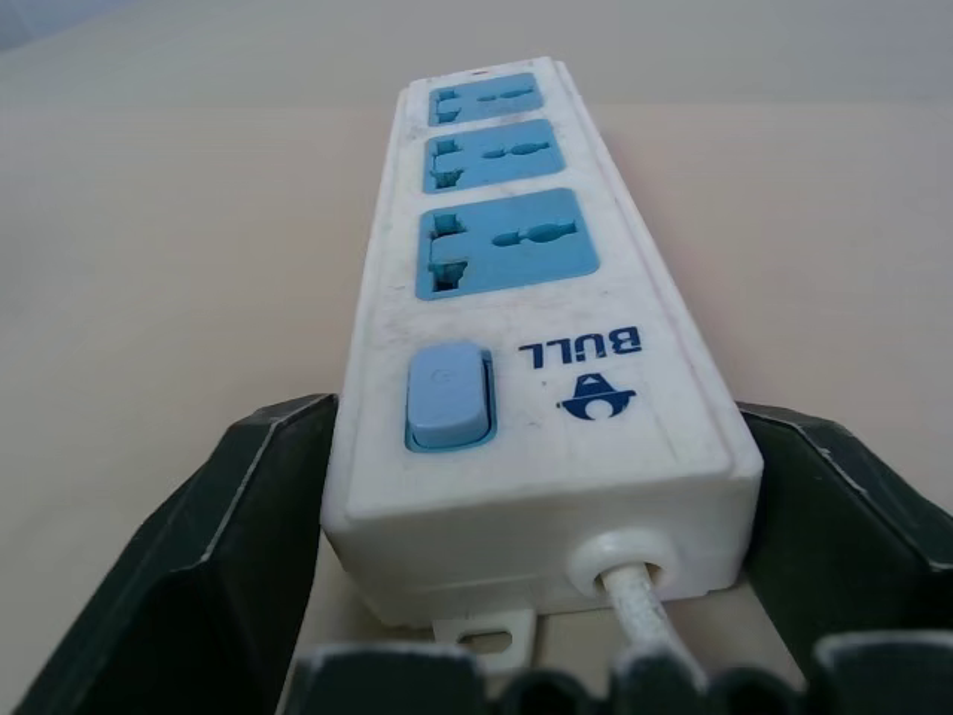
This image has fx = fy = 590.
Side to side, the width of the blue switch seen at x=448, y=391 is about 0.011 metres.
